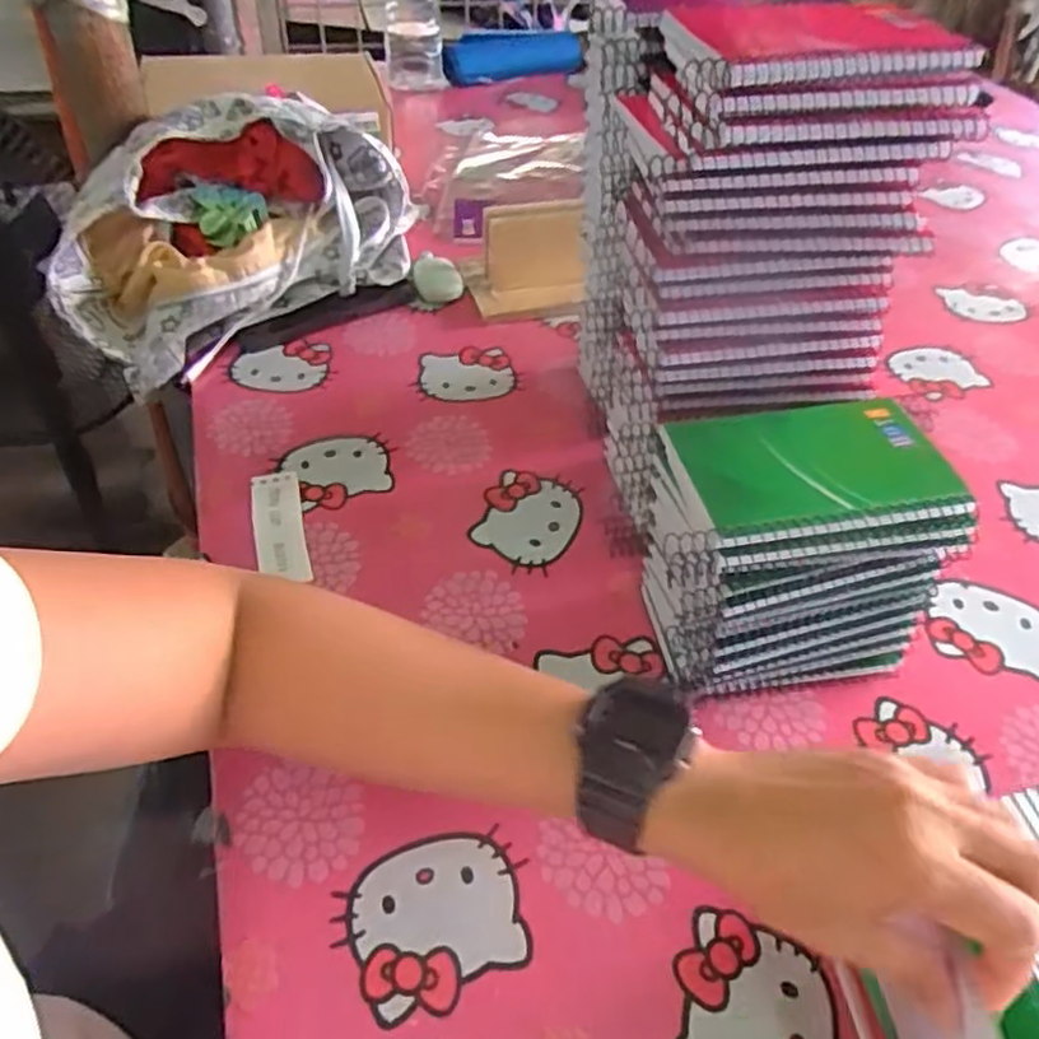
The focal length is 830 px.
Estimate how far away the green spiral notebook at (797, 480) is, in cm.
40.6
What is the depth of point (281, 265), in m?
0.630
